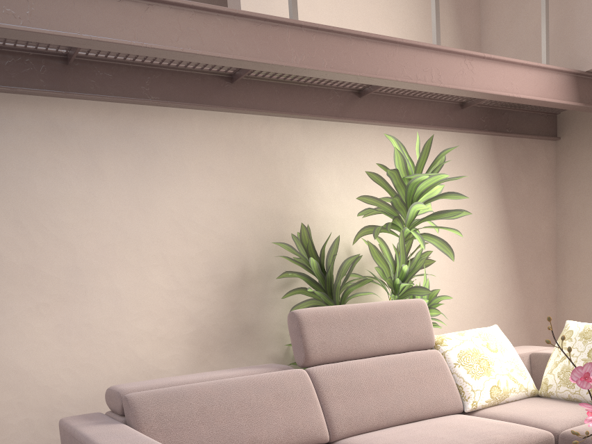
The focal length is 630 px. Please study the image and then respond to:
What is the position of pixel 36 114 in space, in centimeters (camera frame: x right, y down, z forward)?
(-123, -49, 323)

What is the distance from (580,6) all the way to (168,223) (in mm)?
2859

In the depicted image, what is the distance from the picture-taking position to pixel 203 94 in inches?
145

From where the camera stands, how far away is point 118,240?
10.9ft

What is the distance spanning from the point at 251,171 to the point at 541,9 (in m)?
1.98

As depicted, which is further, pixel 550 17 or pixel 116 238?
pixel 550 17

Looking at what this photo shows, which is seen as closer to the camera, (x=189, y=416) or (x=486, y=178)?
(x=189, y=416)

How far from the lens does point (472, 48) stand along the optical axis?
494 centimetres

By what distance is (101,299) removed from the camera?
3.24 metres

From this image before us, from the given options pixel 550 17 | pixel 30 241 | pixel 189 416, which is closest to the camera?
pixel 189 416

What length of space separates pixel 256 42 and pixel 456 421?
1901mm

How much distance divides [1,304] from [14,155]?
70cm

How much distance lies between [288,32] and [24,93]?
1257mm

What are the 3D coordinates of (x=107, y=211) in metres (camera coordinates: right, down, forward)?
(-0.96, -0.05, 3.33)

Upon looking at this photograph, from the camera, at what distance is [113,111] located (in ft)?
11.2

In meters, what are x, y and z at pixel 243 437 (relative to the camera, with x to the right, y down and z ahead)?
(-0.21, 0.82, 2.34)

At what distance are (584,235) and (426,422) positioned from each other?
2.79 metres

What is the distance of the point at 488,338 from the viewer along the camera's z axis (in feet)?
10.5

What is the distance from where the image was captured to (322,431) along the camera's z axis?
2513 mm

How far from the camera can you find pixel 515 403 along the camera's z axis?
9.90 feet

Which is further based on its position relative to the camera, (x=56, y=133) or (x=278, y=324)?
(x=278, y=324)

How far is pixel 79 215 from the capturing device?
128 inches

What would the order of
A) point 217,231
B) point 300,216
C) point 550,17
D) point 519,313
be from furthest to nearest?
point 519,313
point 550,17
point 300,216
point 217,231
